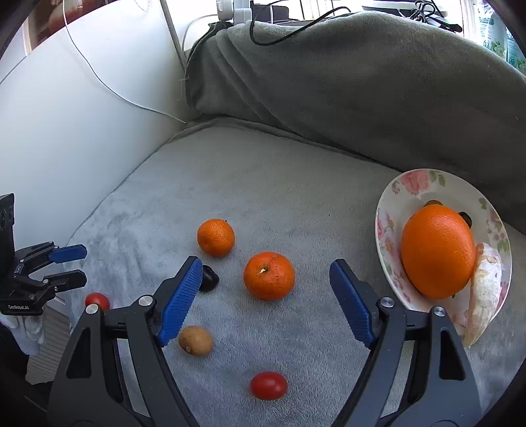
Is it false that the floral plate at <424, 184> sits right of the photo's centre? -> No.
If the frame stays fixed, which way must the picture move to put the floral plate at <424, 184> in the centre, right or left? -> Left.
